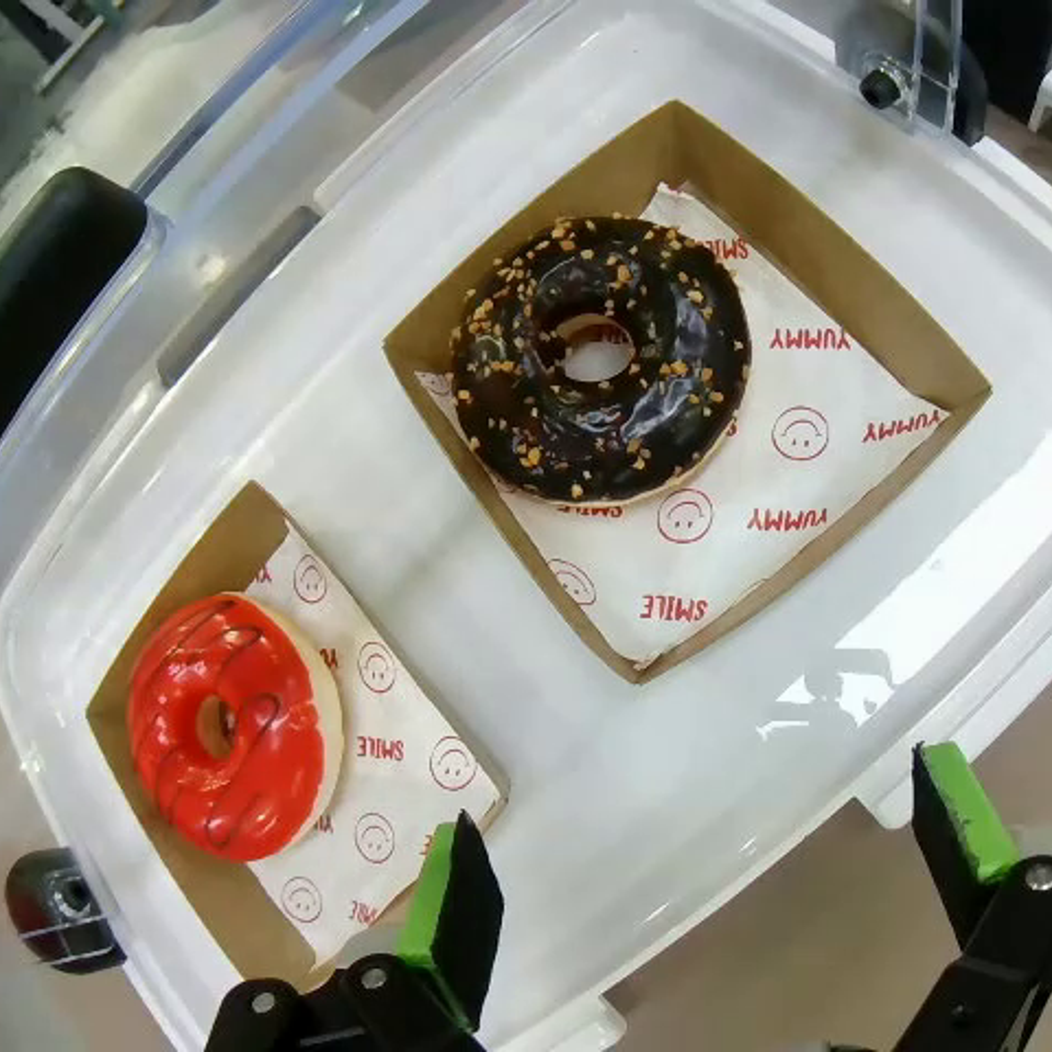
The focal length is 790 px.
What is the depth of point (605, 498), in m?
0.228
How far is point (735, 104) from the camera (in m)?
0.254
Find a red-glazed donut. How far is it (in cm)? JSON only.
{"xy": [233, 700], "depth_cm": 24.1}
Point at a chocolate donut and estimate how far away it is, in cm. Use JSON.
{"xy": [568, 439], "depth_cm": 22.2}
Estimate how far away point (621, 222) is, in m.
0.228
